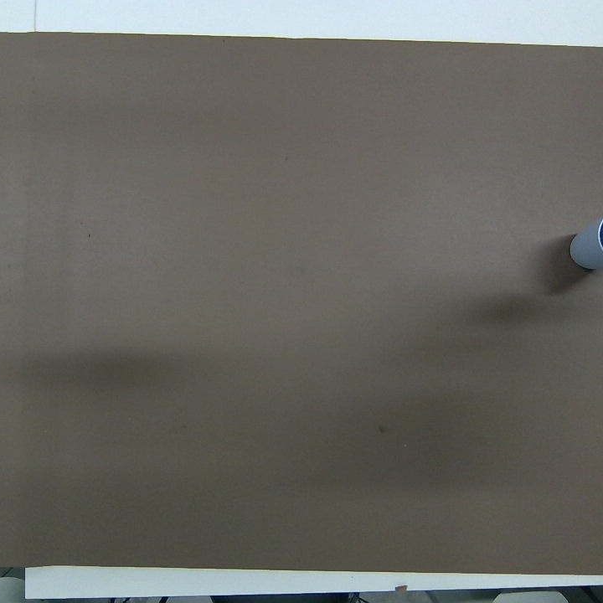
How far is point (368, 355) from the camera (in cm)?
84.4
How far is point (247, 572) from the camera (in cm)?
81.7
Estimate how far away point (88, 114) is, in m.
0.879
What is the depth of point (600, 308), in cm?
85.0
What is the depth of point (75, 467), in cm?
82.8
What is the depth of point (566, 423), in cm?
84.0
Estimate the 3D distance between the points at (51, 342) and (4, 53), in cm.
45.4
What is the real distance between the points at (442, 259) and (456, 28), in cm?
36.6
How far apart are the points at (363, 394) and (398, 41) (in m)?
0.545
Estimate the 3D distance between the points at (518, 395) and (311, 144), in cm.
48.9
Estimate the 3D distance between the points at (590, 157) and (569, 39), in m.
0.190
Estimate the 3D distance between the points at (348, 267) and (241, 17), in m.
0.428
